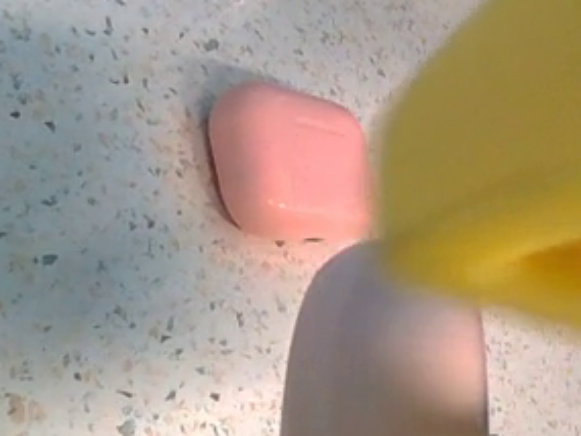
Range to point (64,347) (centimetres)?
16.8 cm.

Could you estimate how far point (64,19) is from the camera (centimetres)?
19.5 cm.

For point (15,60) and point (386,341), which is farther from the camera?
Point (15,60).

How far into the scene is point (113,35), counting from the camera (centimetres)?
20.7 cm.

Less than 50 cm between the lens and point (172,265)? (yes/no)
Yes.

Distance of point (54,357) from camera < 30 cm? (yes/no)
Yes.

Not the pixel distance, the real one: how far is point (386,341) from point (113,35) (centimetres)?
15.6 cm.

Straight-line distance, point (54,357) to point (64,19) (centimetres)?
8.2 cm.

